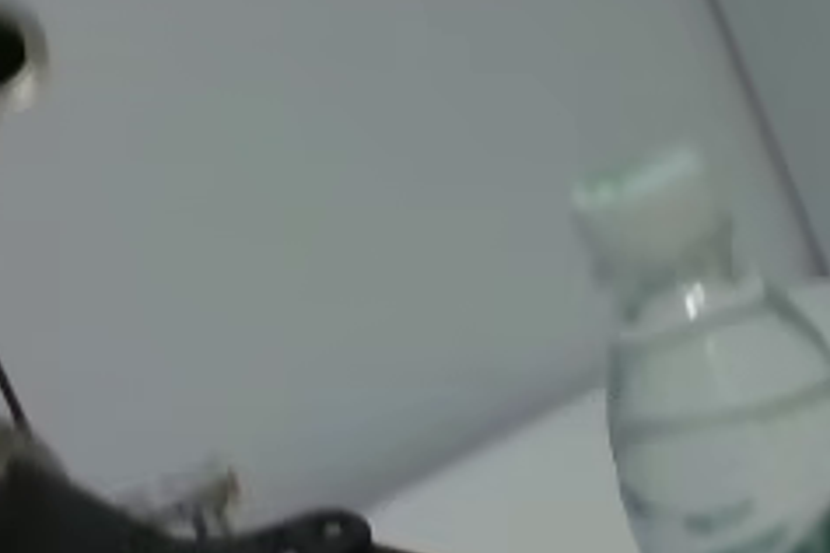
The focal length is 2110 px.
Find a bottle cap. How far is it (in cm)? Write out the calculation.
Location: (642, 215)
Edge pixels: (585, 243), (713, 187)
Apparent size = √((713 - 585)² + (243 - 187)²) = 140 px
Actual size ≈ 3.0 cm
Depth = focal length × actual size / apparent size = 2110 × 3.0 / 140 = 45.2 cm
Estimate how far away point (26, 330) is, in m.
0.883
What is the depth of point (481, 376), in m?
0.945
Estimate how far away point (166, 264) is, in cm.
89.8
